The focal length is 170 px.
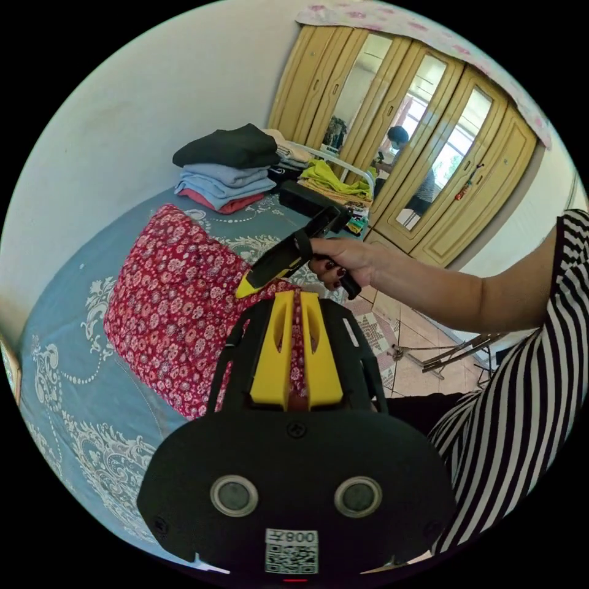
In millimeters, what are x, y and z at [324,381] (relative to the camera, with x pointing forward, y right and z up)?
(68, 11, -34)

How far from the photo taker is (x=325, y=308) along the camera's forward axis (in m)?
0.107

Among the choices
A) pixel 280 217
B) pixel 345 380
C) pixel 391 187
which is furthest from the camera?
pixel 391 187

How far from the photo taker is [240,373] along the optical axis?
69mm

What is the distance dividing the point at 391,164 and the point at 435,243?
726 mm

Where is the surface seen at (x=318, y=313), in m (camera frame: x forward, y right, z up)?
(0.103, 0.012, -0.008)

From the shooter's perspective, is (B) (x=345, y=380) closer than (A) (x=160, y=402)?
Yes

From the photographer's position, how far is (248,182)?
0.595 m

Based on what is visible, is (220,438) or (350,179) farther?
(350,179)

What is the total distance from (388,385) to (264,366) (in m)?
1.390

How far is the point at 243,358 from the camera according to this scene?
0.076 m

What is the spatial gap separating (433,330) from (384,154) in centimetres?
182.3

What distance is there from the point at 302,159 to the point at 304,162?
0.050 metres

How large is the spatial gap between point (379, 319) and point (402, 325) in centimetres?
31.3

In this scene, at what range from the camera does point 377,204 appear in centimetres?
110.5

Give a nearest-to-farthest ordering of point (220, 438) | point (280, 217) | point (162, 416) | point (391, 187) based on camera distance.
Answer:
point (220, 438) < point (162, 416) < point (280, 217) < point (391, 187)

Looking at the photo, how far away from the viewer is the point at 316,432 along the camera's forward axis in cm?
4.6

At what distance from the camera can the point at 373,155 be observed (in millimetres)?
869

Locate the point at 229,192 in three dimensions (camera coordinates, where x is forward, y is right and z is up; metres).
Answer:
(0.541, -0.258, 0.400)

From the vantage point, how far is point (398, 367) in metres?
1.212

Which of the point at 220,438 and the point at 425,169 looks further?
the point at 425,169

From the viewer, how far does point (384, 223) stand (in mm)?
1188

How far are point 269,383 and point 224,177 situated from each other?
2.328 feet
